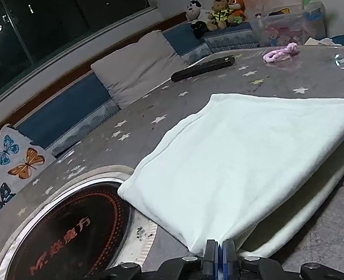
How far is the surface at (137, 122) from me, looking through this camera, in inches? 21.9 in
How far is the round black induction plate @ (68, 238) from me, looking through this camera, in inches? 12.8 in
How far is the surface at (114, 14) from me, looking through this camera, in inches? 107.8 in
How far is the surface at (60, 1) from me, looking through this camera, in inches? 96.4 in
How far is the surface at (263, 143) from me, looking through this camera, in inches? 8.9 in
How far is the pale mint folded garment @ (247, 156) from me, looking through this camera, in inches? 8.8 in
